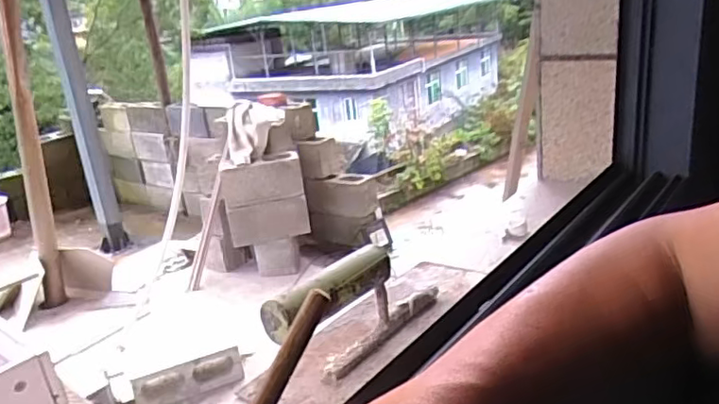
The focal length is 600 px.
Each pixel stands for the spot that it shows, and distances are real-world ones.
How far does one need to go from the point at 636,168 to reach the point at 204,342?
7.279ft

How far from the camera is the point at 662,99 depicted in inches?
28.35

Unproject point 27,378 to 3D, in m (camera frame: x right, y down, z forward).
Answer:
(-0.484, 0.259, 0.868)

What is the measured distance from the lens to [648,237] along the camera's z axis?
1.017ft

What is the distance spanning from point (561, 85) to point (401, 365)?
0.52 metres

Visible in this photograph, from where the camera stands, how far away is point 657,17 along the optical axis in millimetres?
713

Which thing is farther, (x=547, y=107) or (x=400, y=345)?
(x=547, y=107)

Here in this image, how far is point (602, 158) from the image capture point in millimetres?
787

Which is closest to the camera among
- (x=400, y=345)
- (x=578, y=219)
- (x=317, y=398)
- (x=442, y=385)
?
(x=442, y=385)

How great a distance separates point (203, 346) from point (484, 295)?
2.23m

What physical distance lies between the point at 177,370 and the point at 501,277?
2129 millimetres

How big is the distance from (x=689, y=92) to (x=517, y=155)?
1.131 feet

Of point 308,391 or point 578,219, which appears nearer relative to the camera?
point 308,391

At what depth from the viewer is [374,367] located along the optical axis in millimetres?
458

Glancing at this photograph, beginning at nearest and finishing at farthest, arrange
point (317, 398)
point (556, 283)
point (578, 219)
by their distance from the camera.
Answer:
1. point (556, 283)
2. point (317, 398)
3. point (578, 219)

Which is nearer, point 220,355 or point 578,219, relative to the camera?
point 578,219

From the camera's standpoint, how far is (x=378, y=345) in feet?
1.57

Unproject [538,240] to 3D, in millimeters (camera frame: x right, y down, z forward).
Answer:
(172, 37, 574)

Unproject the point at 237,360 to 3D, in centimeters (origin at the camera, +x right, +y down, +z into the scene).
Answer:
(-49.6, 64.5, 242.3)

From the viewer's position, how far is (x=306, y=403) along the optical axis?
0.42 meters

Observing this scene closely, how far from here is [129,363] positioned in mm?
2615

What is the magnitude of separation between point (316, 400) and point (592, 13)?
57.8 centimetres

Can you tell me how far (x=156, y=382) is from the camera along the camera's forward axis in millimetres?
2326
